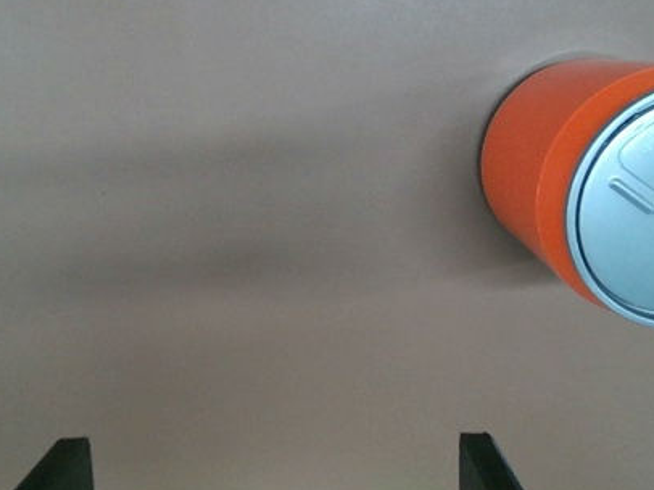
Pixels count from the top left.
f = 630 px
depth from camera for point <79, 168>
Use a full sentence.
The distance between the lens and point <79, 168> is 60.0 cm.
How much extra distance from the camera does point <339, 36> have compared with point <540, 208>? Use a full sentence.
Relative to point <540, 208>, point <339, 36> is further back by 12.0 cm.
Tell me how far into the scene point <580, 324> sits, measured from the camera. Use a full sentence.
Along the camera's viewing axis, point <580, 324> is 63.9 cm out.
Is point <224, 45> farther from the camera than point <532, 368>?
no
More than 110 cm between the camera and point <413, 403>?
no
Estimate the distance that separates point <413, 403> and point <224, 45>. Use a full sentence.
Measured point to point, point <413, 403> and point <224, 45> are 41.1 cm apart.
